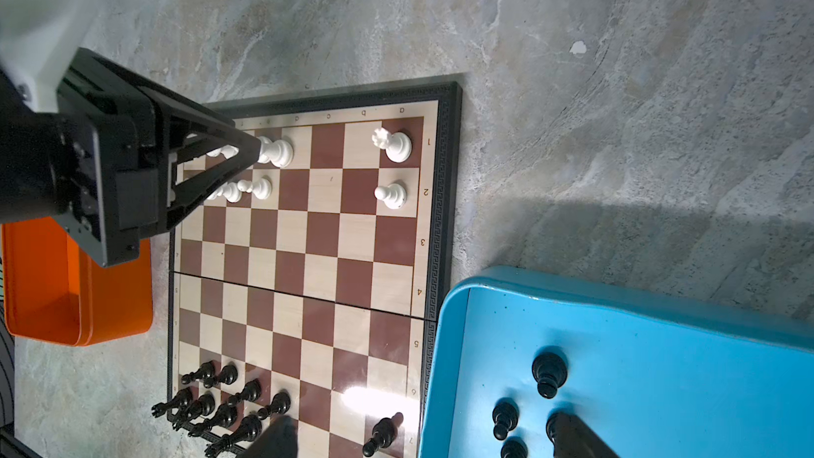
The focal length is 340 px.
Distance from the claw tips to the blue tray near 707,414 is estimated at 16.8 cm.
